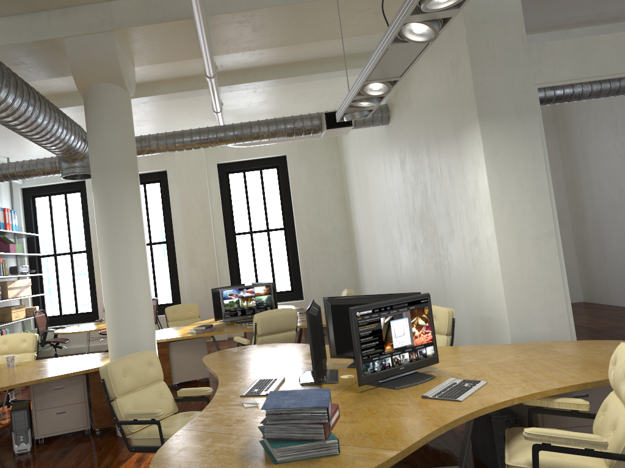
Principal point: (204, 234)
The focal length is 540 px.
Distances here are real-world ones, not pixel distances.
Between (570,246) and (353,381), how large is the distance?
1040 centimetres

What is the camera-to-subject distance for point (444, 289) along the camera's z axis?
657 cm

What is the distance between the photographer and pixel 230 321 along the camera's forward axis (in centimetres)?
816

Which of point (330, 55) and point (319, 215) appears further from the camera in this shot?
point (319, 215)

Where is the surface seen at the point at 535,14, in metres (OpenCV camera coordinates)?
(4.31, -2.86, 7.05)

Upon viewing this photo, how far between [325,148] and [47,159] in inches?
244

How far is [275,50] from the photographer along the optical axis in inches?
288

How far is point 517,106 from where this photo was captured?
513 centimetres

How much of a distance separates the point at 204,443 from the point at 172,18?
4.18m

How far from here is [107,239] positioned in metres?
5.67

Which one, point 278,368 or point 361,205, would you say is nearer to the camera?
point 278,368

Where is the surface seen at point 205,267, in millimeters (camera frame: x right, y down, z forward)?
(22, 736, 11969)

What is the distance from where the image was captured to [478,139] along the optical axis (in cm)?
519

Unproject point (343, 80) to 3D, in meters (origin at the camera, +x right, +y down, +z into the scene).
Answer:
(2.28, -2.53, 8.89)

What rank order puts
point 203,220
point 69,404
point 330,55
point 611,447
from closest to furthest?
point 611,447 → point 69,404 → point 330,55 → point 203,220

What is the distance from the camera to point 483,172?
5.18 metres

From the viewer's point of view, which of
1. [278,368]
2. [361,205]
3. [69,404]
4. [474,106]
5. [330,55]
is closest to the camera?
[278,368]

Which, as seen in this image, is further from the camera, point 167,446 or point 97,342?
point 97,342

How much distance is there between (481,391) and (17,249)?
9604mm

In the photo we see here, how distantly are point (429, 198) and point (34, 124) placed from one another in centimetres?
477

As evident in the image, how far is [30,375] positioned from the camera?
5.56 meters

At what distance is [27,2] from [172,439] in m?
4.43

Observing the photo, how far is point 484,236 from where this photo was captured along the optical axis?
532 cm
